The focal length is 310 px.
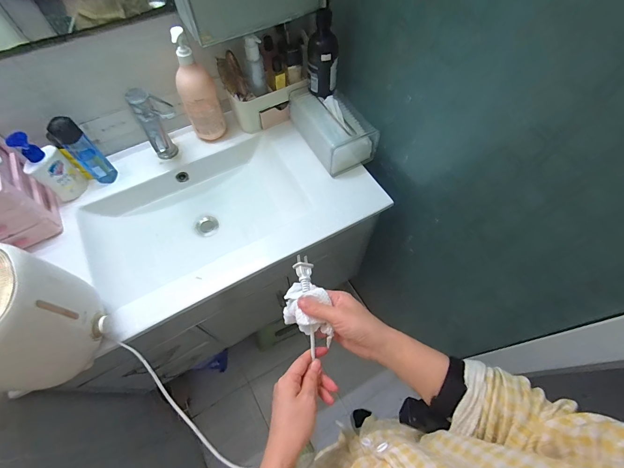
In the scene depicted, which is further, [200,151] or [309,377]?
[200,151]

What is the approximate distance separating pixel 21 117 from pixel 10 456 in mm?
605

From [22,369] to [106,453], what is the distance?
1.325ft

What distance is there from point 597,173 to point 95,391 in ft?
3.424

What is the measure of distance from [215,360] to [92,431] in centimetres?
62.4

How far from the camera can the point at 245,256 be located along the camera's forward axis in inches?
30.04

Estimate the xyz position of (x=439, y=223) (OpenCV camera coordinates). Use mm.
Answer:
(272, -22, 665)

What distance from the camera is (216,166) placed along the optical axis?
2.673ft

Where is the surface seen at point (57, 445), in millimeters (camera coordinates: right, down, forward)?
(-477, 396, 583)

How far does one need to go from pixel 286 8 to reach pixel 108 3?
97.6cm

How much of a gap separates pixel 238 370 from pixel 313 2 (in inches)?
51.47

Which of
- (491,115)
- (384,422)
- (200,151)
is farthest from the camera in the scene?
(200,151)

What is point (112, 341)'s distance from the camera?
1.895 ft

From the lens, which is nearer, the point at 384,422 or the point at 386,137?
the point at 384,422

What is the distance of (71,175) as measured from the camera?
68.2cm

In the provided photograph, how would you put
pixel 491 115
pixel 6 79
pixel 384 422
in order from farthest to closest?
pixel 6 79 → pixel 384 422 → pixel 491 115

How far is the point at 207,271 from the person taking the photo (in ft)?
2.402

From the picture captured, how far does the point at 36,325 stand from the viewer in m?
0.413

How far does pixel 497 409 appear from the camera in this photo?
33.4 cm

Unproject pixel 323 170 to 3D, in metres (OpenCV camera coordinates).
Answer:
(0.029, -0.155, 0.758)

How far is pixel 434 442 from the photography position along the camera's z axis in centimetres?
34.9

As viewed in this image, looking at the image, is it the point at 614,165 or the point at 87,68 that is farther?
the point at 87,68

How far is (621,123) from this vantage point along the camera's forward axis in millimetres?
314
